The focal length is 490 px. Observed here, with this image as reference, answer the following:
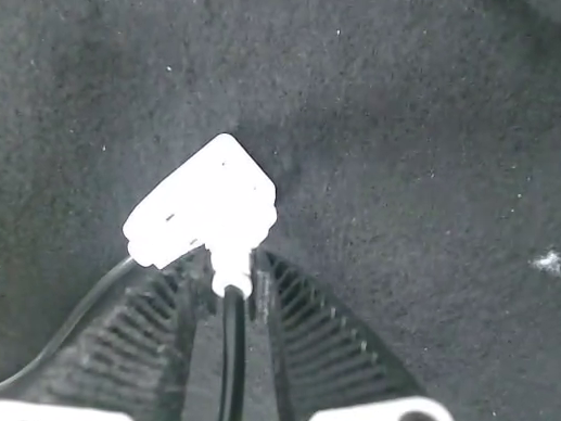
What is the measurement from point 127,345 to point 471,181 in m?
0.133

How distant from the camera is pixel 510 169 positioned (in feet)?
0.575

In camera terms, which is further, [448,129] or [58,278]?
[58,278]

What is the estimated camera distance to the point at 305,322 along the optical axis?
4.00 inches

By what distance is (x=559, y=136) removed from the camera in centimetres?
17.0

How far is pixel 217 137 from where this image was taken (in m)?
0.172

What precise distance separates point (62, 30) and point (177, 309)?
0.112 metres

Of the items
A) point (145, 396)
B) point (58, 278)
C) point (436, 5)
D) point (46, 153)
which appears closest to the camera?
point (145, 396)

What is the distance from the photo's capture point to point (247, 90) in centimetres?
16.7

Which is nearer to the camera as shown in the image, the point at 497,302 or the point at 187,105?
the point at 187,105

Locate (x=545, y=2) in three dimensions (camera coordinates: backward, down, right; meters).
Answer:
(-0.154, -0.064, 0.082)

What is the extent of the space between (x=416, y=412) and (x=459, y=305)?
128mm

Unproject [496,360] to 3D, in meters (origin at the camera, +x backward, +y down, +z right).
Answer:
(-0.206, 0.061, 0.087)

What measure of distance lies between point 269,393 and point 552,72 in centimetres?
16.4

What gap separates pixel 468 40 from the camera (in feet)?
0.523

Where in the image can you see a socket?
(203, 213)

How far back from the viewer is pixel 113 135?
17.5 centimetres

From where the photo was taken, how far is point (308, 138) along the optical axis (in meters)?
0.173
